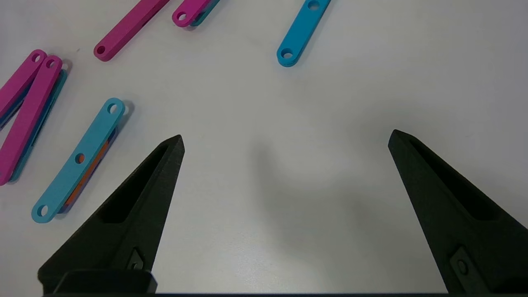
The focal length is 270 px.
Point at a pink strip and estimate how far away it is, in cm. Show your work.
Location: (120, 35)
Opposite edges: (122, 18), (136, 32)
Apparent span = √((136 - 122)² + (32 - 18)²) = 20 px
Actual span ≈ 2.0 cm
Depth = focal length × actual span / apparent span = 270 × 2.0 / 20 = 27.0 cm
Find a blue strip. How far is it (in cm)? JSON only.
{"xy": [305, 24], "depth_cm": 22.3}
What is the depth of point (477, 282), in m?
0.072
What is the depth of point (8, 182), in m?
0.244
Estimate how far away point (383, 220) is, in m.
0.183
